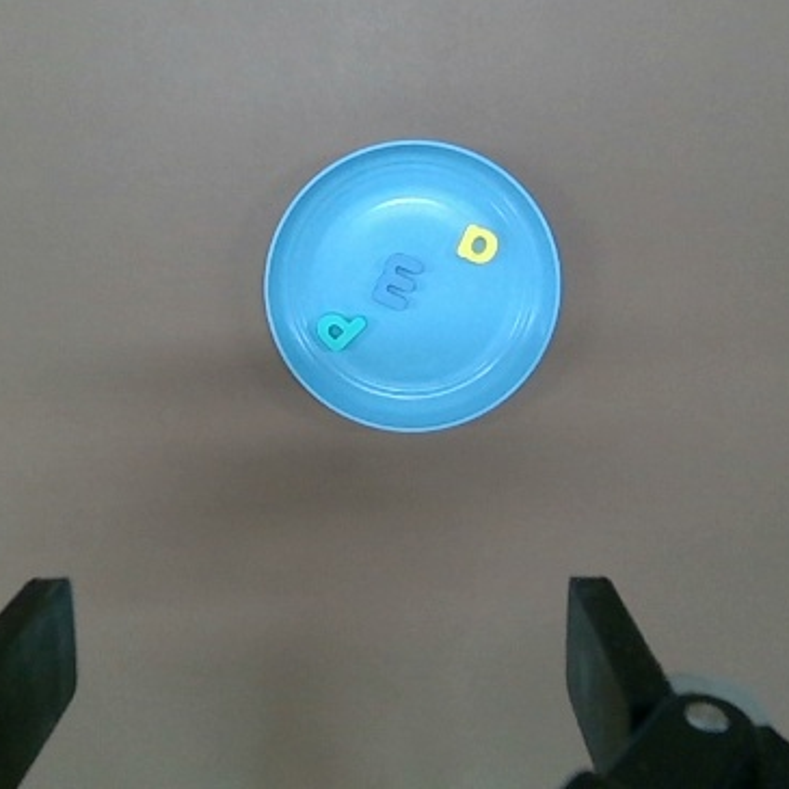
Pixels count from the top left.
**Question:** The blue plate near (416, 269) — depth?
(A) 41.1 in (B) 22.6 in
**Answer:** (B)

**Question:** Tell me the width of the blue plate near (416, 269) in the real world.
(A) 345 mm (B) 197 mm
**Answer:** (B)

